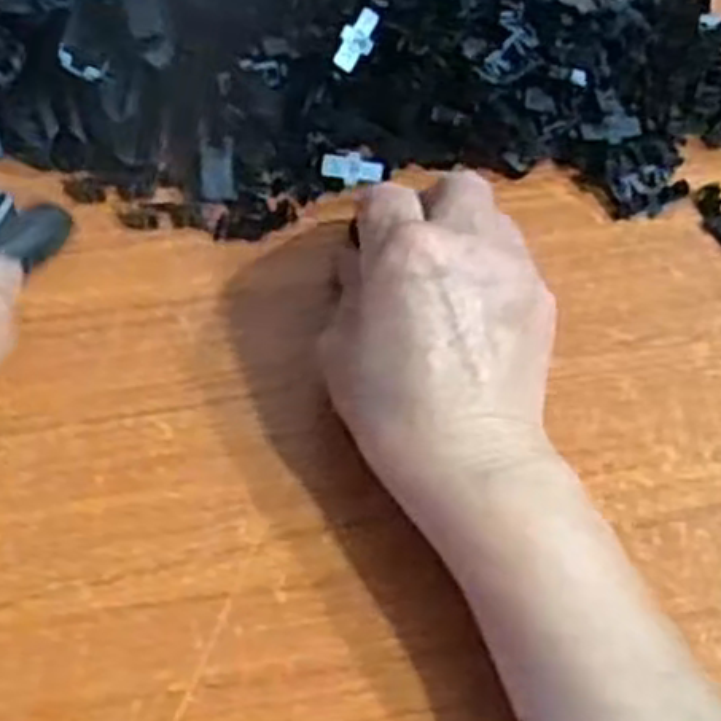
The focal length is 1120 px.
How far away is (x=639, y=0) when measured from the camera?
521 millimetres

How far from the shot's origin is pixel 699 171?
0.502m

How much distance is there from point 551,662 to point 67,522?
17.4 centimetres

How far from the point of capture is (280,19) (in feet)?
1.524

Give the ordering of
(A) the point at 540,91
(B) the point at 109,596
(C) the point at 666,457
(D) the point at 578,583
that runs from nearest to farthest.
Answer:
(D) the point at 578,583
(B) the point at 109,596
(C) the point at 666,457
(A) the point at 540,91

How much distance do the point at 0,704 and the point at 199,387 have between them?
135 millimetres

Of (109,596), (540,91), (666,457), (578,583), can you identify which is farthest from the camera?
(540,91)

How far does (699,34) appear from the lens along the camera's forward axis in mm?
527

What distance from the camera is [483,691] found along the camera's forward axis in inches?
14.78

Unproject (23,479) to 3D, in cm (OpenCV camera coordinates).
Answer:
(-12.3, 4.4, 40.0)

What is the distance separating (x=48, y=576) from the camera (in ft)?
1.252

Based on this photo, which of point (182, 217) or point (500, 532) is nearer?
point (500, 532)

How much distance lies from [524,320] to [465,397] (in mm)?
41

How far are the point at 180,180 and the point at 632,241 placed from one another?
19.3 cm

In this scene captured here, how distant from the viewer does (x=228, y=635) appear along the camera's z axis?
0.376m

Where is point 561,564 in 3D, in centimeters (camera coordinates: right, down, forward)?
(6.1, 6.2, 34.3)

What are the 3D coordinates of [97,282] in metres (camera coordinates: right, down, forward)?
(-0.106, -0.031, 0.444)

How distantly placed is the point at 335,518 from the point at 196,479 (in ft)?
0.172

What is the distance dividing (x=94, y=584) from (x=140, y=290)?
0.405 ft

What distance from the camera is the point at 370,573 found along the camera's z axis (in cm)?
39.6

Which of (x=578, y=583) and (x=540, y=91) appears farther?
(x=540, y=91)

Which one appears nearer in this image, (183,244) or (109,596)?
(109,596)

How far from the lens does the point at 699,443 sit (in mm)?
436
